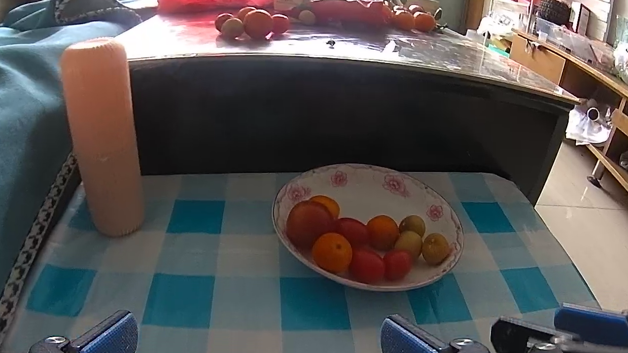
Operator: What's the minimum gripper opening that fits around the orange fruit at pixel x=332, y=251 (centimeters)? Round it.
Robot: It measures about 3 centimeters.
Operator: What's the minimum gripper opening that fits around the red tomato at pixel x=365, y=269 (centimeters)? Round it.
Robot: It measures about 3 centimeters.
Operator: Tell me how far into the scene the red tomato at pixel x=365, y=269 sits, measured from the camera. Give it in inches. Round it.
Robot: It's about 12 inches away.
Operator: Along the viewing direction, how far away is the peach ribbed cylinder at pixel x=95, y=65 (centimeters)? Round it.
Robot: Looks like 26 centimeters.
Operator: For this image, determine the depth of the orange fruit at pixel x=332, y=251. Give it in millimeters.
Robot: Somewhere near 295 millimeters.
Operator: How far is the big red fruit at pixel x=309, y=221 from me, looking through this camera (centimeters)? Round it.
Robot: Close to 31 centimeters.
